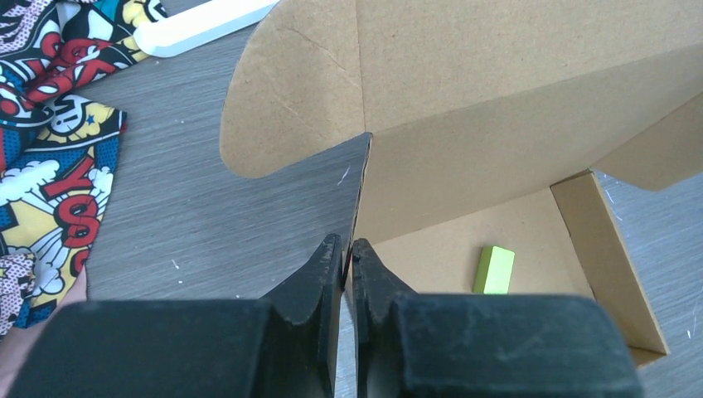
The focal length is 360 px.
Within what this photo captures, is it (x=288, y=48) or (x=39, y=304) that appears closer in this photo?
(x=288, y=48)

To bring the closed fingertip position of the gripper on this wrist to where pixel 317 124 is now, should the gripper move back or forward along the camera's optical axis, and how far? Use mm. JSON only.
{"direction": "back", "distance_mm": 19}

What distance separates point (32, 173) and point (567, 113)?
430 mm

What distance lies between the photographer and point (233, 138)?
0.423 feet

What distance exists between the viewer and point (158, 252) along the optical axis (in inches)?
13.50

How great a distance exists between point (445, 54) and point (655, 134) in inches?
10.18

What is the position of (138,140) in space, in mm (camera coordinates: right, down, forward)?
(-216, -61, 360)

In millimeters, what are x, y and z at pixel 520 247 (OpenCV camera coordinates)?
(185, 51, 391)

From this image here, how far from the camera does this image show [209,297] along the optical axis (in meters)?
0.341

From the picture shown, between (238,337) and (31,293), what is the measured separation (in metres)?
0.388

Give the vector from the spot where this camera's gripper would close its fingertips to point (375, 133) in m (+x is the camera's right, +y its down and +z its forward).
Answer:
(0.012, -0.044, -0.011)

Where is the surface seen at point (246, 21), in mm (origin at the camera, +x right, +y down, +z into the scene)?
(-113, -195, 386)

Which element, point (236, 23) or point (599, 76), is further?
point (236, 23)

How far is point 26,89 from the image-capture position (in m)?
0.322

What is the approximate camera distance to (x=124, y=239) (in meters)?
0.341

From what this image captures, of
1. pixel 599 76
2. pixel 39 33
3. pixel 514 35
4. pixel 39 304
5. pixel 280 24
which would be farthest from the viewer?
pixel 39 33

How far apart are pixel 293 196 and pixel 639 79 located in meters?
0.285

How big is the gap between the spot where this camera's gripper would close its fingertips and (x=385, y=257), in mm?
227

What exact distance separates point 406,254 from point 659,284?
29.7 cm

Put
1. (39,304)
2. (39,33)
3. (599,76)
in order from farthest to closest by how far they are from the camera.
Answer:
(39,33) > (39,304) > (599,76)

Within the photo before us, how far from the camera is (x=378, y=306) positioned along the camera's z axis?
77 millimetres

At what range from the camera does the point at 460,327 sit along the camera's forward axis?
32 millimetres

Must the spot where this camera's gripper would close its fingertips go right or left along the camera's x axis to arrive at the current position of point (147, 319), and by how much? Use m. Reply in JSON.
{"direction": "left", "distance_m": 0.016}

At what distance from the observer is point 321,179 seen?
1.235 ft

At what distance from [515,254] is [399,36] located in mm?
336

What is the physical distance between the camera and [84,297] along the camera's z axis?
0.324 meters

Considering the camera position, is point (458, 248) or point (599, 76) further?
point (458, 248)
